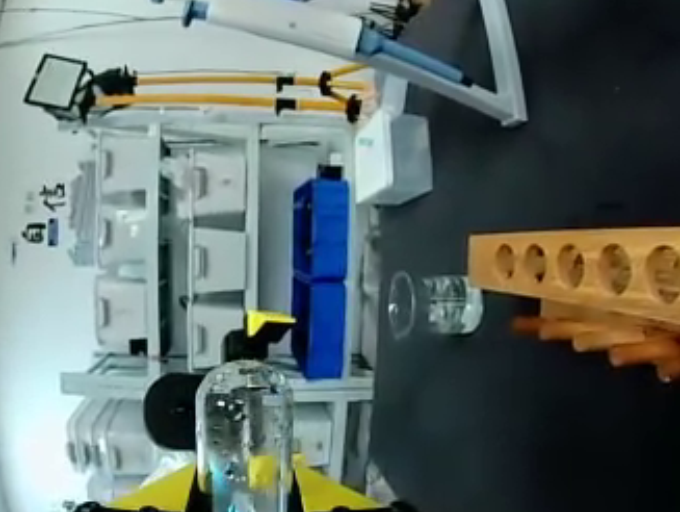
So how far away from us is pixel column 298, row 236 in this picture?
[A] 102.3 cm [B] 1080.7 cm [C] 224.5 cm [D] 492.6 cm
C
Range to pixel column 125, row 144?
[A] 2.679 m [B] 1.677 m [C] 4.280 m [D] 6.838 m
B
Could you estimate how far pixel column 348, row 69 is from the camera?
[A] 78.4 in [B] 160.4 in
A
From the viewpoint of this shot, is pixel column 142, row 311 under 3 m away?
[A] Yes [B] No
A
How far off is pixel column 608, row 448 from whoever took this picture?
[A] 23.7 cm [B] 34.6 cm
A
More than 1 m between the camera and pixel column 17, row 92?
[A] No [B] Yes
B
